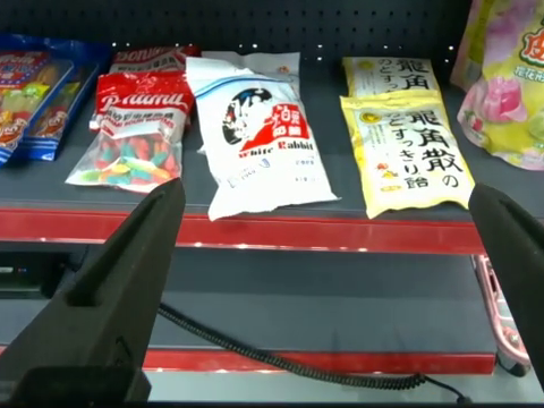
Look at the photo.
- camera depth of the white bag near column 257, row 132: 35.1 centimeters
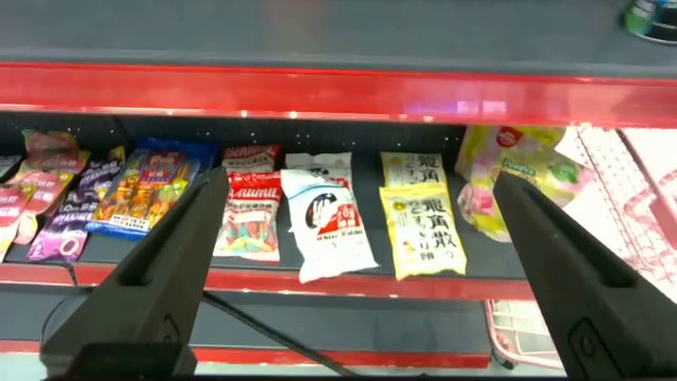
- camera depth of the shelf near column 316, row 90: 24.4 centimeters
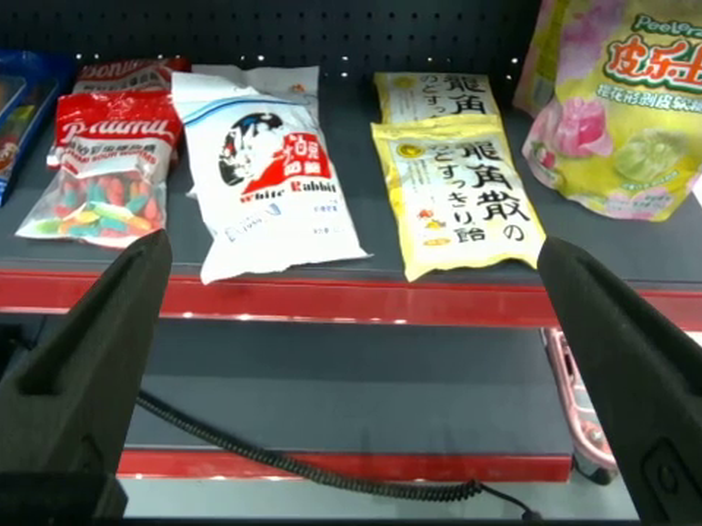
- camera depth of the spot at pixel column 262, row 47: 45.5 centimeters
